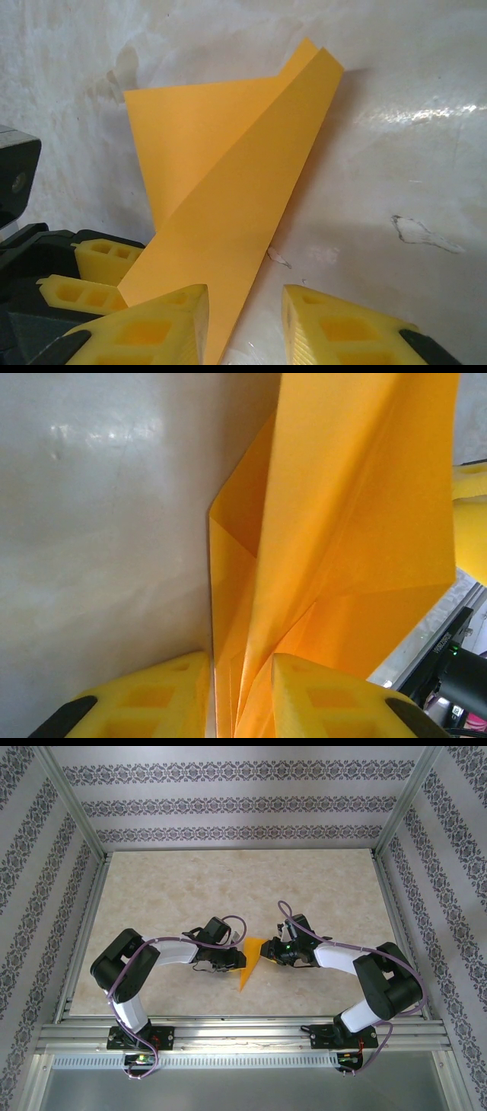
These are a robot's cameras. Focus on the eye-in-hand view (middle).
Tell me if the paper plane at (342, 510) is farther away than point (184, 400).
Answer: yes
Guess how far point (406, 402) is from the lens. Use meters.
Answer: 0.081
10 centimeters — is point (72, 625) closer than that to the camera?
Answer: yes
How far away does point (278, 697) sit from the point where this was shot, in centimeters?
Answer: 7.9
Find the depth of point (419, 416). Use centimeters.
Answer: 8.0
